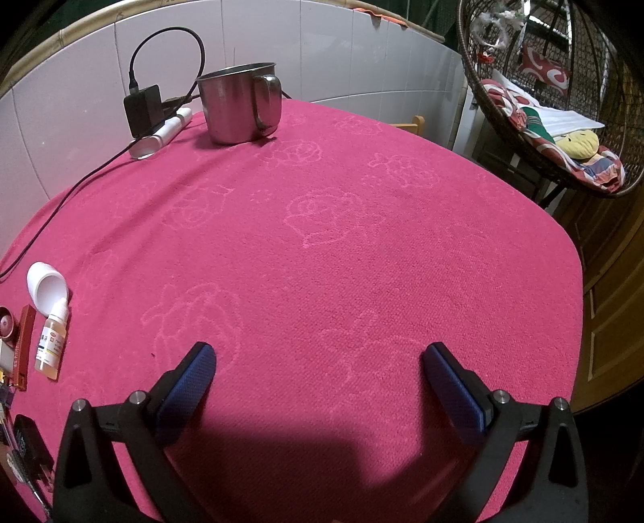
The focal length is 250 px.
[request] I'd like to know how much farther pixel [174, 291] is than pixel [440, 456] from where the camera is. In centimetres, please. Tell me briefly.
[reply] The range offset of pixel [174, 291] beyond pixel [440, 456] is 5.2 cm.
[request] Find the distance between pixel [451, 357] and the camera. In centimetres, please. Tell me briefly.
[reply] Judging by eye, pixel [451, 357] is 9.2 cm from the camera.
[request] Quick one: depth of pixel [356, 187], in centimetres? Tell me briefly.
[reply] From the lens, pixel [356, 187] is about 19.0 cm away.
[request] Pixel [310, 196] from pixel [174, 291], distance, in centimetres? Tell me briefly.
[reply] The distance of pixel [310, 196] from pixel [174, 291] is about 11.9 cm.
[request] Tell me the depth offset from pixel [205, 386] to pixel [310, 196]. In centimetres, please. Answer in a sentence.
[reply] The distance from the camera to pixel [310, 196] exceeds that to pixel [205, 386] by 9.0 cm.
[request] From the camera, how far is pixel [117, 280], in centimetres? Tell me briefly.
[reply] The distance from the camera to pixel [117, 280] is 13.5 cm.
